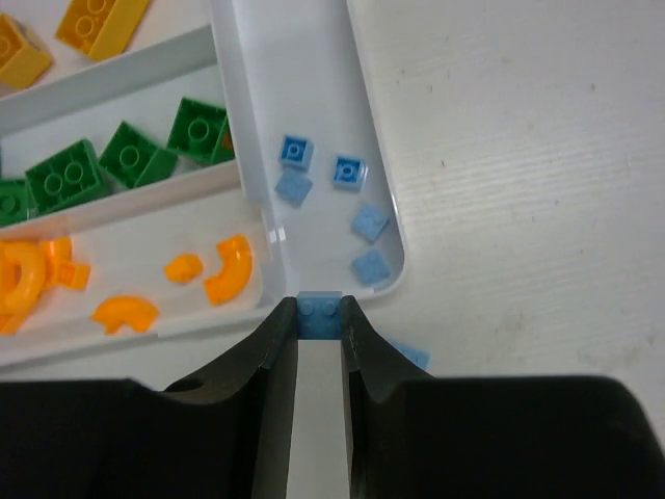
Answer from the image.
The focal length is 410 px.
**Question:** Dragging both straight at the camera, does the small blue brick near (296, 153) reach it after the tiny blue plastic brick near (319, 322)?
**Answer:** yes

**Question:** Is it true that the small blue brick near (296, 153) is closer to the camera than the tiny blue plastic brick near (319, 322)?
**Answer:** no

